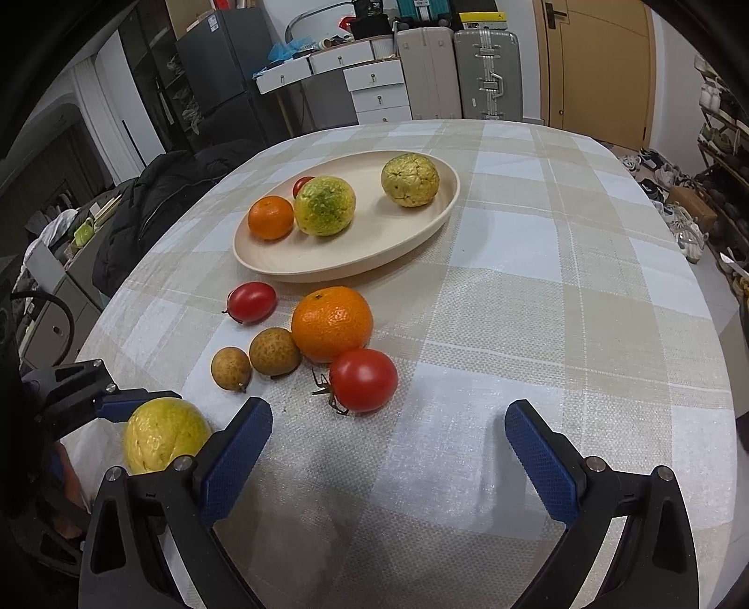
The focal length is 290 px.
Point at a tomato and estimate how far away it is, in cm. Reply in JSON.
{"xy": [363, 380], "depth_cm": 12.7}
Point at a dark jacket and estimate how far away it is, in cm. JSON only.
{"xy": [155, 206], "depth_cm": 57.1}
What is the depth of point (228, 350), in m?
0.157
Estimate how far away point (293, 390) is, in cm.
15.8
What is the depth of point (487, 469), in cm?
11.4
